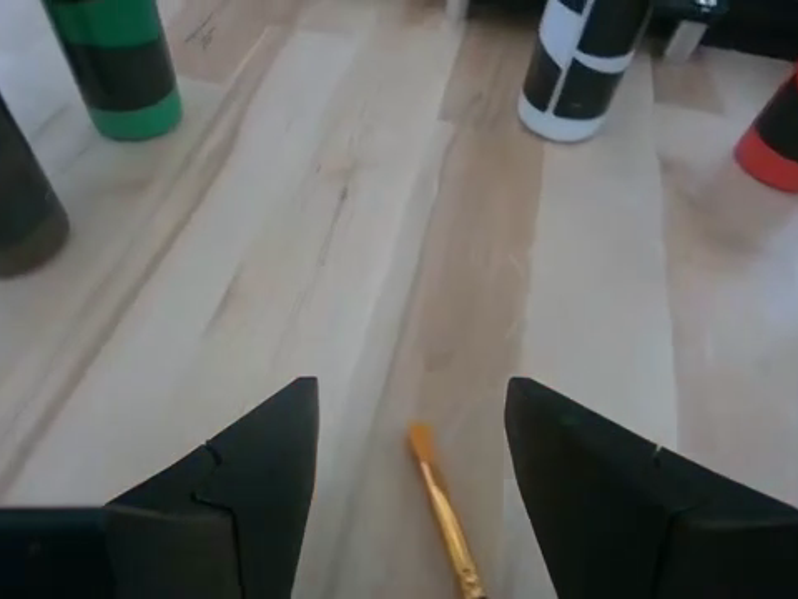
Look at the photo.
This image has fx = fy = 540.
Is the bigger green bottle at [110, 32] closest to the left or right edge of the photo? left
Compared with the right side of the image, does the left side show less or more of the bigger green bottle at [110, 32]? more
